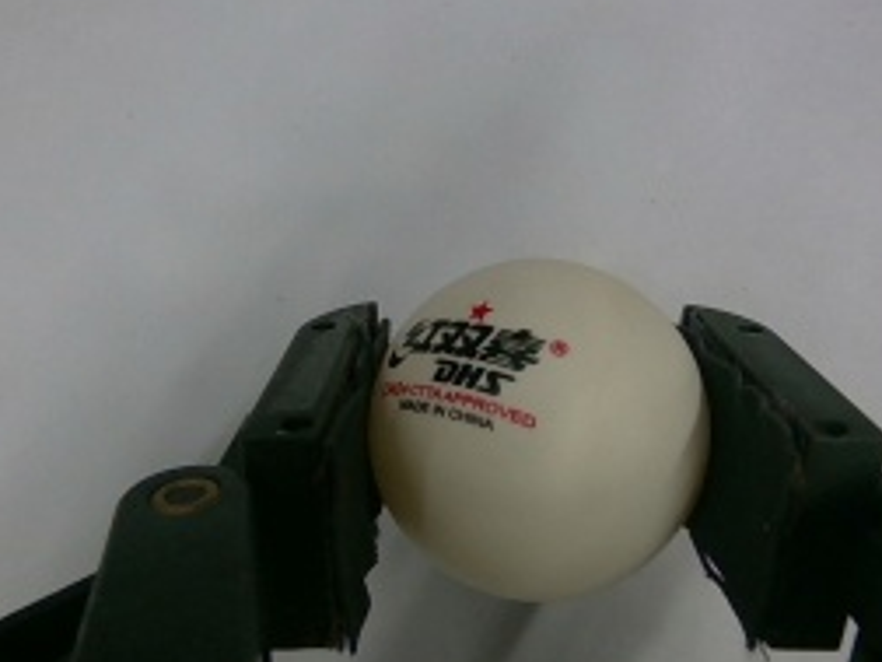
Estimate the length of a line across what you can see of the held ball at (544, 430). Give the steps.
True span ≈ 3.4 cm
Edge pixels: (372, 430), (708, 430)
Span in the image = 708 − 372 = 336 px
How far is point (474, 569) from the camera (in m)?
0.073
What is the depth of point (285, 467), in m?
0.069
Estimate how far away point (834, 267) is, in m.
0.145
